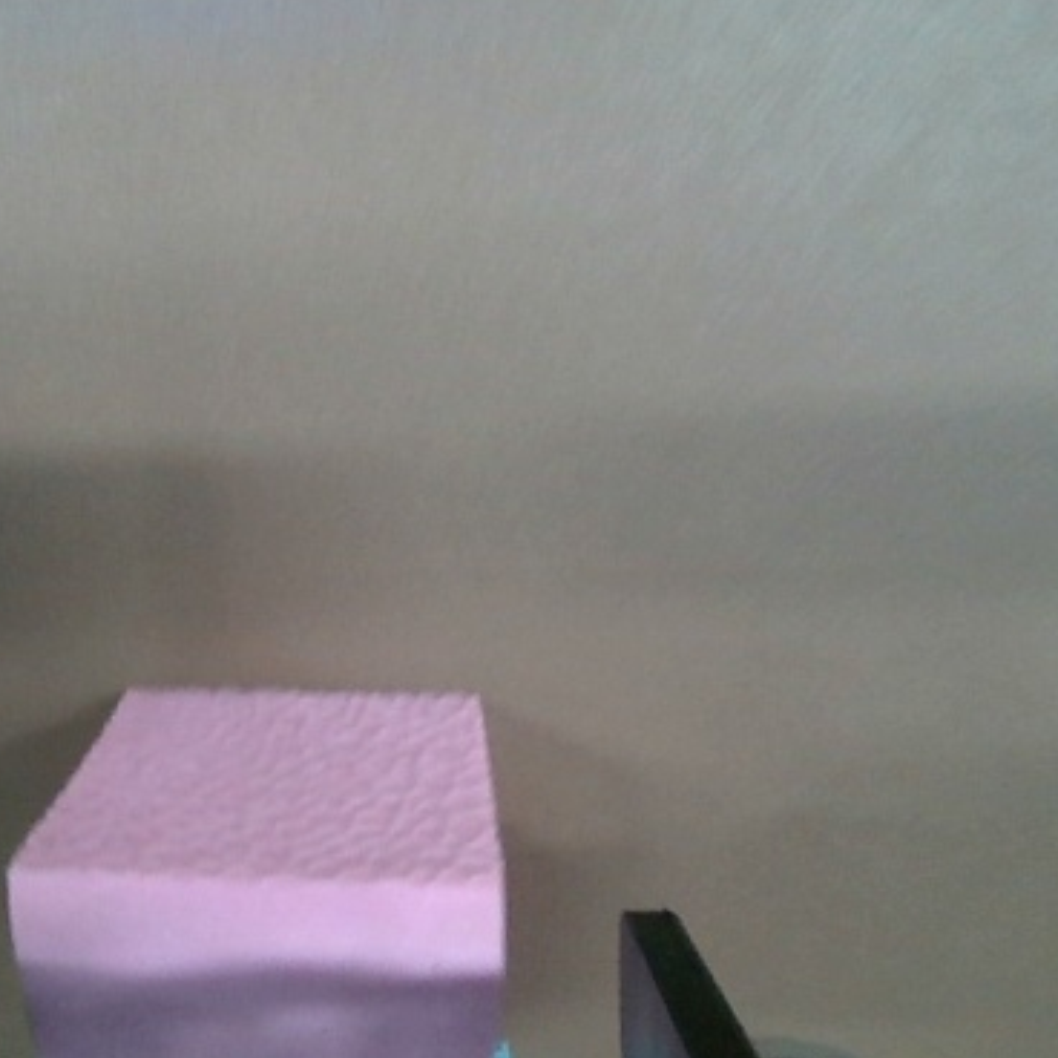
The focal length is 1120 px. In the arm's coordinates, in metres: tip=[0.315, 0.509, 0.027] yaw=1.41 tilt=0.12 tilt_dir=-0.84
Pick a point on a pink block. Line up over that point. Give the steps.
Pink block: pixel (271, 823)
Going straight down, the gripper lands at: (301, 930)
Offset right in the picture ≈ -0.001 m
Offset up in the picture ≈ 0.024 m
Picture right, in the arm's axes = (cos(yaw), sin(yaw)) = (cos(1.41), sin(1.41)) = (0.160, 0.987)
Picture up, in the arm's axes = (-sin(yaw), cos(yaw)) = (-0.987, 0.160)
Move = offset right × picture right + offset up × picture up = -0.001 × (0.160, 0.987) + 0.024 × (-0.987, 0.160) = (-0.024, 0.003) m
Target = tip + move = (0.315, 0.509) + (-0.024, 0.003) = (0.291, 0.512) m
Distance to move = √((-0.024)² + 0.003²) = 0.024 m
Lined up to begin with (within 0.02 m)? 0.024 ≥ 0.02, so no
